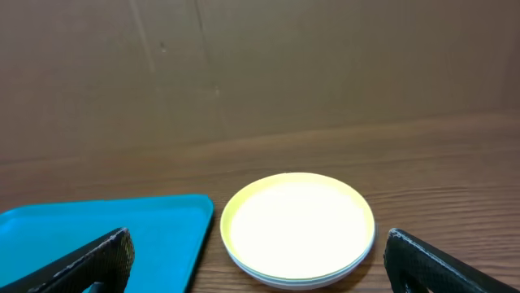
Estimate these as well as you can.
For alignment with the yellow plate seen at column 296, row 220, the direction of travel is right.
From where the picture was taken, the yellow plate is about 34.3cm away.
